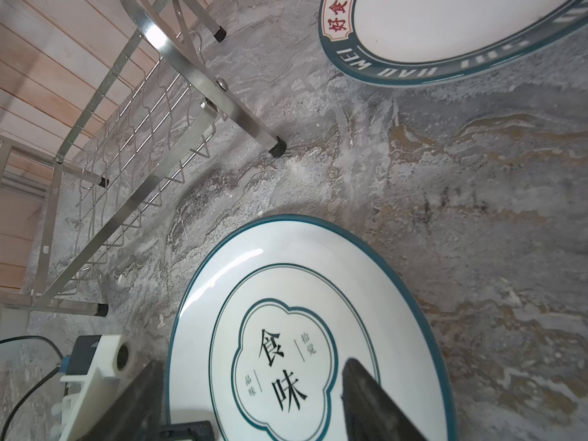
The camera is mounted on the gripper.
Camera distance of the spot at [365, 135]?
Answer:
Roughly 213 mm.
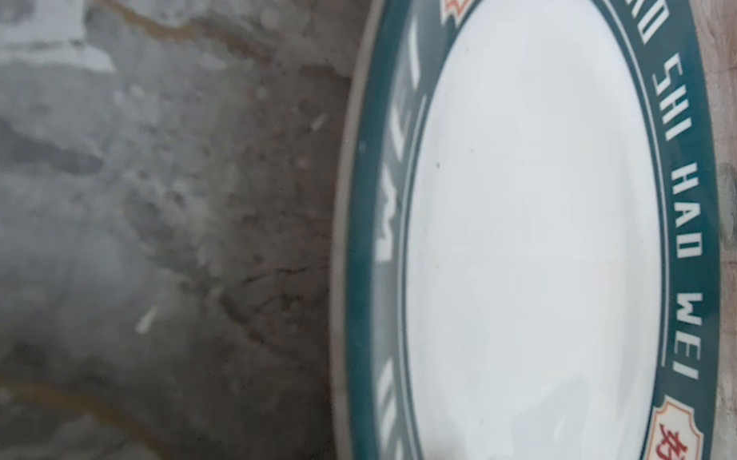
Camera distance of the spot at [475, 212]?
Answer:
Roughly 110 mm.
